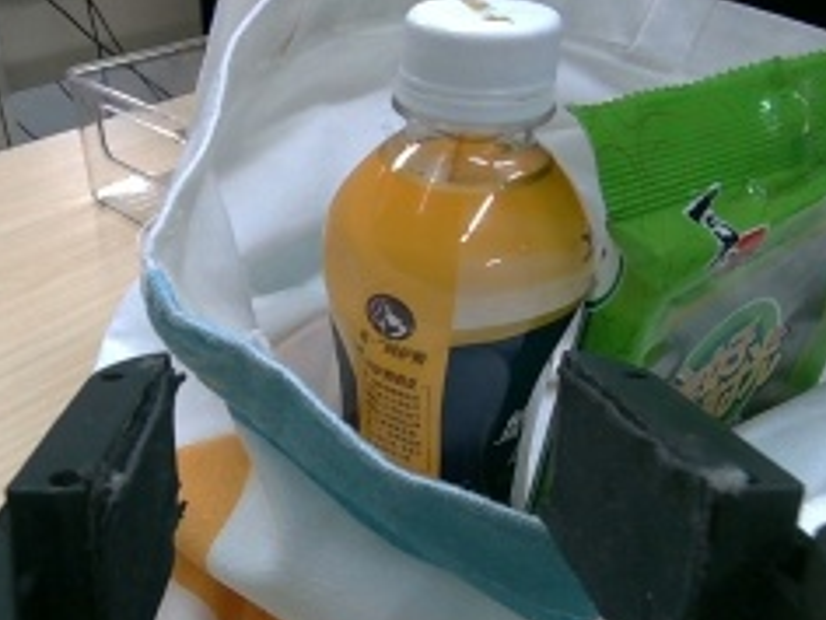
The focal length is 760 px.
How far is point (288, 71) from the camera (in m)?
0.237
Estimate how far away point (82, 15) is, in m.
1.598
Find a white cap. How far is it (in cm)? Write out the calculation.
Pixel: (481, 43)
Edge pixels: (404, 61), (558, 61)
Apparent span = 558 - 404 = 154 px
Real span ~ 2.9 cm
Distance from the camera = focal length * real span / apparent span = 760 * 2.9 / 154 = 14.3 cm
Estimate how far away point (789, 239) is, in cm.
16.5
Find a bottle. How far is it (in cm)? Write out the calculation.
Pixel: (456, 222)
Edge pixels: (342, 186), (590, 281)
Apparent span = sqrt((590 - 342)**2 + (281 - 186)**2) = 266 px
Real span ~ 5.6 cm
Distance from the camera = focal length * real span / apparent span = 760 * 5.6 / 266 = 16.0 cm
